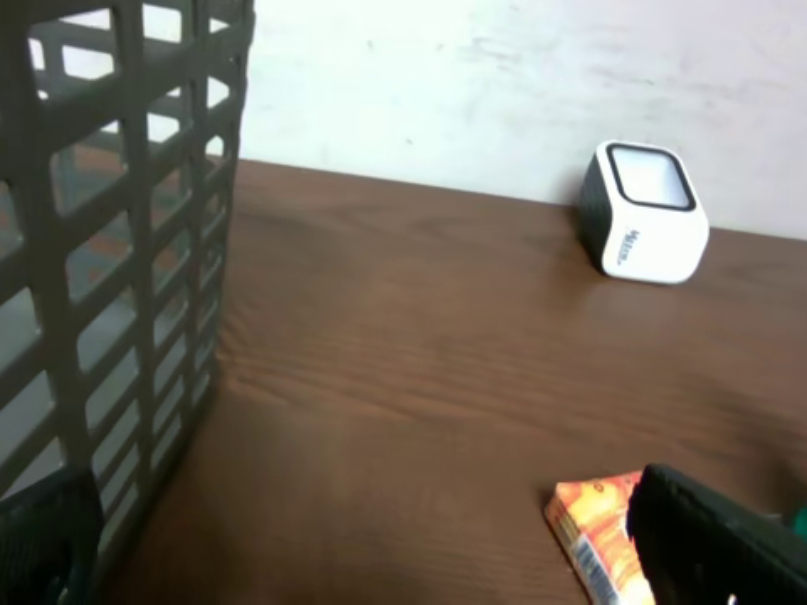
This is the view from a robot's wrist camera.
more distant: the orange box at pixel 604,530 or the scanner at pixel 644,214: The scanner.
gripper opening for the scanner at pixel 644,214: 4.7 inches.
